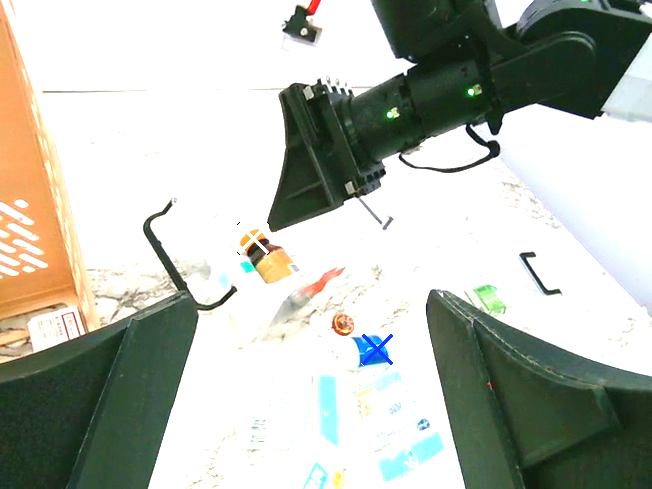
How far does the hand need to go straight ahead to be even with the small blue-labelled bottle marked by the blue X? approx. 10.7 centimeters
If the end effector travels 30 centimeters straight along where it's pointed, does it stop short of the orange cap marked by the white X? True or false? false
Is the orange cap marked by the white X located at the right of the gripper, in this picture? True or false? false
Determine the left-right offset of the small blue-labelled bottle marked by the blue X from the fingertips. right by 5.8 centimeters
